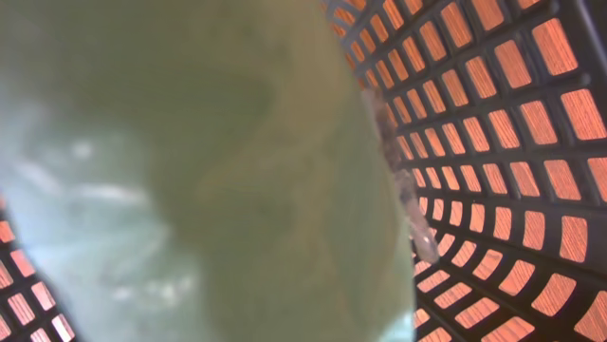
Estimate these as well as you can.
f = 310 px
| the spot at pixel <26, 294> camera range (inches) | 9.9 |
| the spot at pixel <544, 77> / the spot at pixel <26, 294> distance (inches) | 15.9 |
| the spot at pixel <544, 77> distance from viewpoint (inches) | 6.7 |
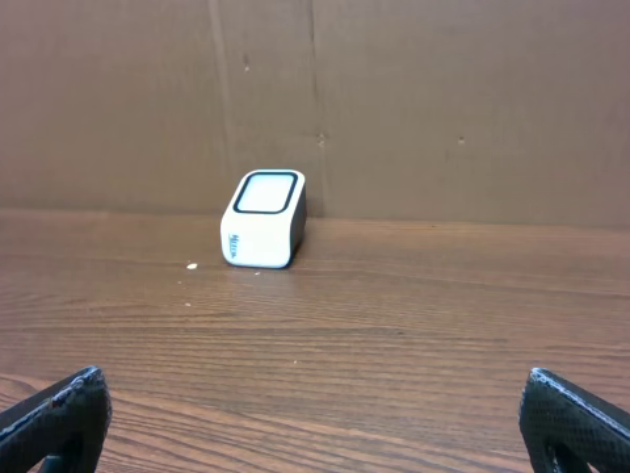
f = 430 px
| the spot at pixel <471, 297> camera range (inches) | 17.6 |
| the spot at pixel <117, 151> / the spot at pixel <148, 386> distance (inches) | 19.4 |
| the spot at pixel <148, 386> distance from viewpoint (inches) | 14.2 |
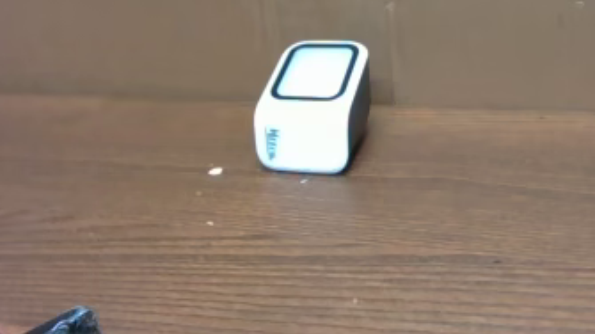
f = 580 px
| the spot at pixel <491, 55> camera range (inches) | 23.4 |
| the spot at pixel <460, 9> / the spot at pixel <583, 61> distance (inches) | 5.5 |
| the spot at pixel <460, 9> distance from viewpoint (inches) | 23.0 |
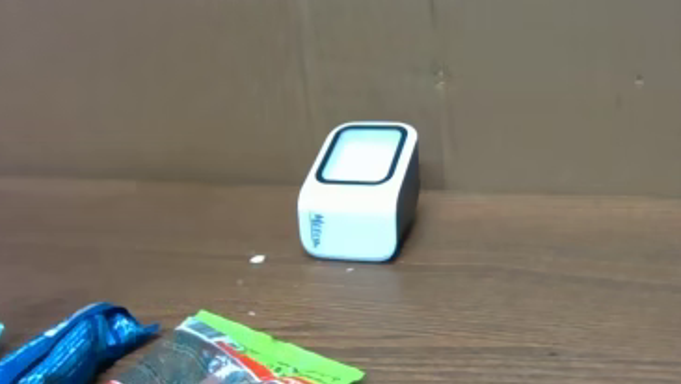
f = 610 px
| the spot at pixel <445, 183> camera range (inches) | 26.2 |
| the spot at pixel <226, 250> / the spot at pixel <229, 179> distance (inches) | 8.0 |
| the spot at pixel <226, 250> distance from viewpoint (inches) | 23.1 |
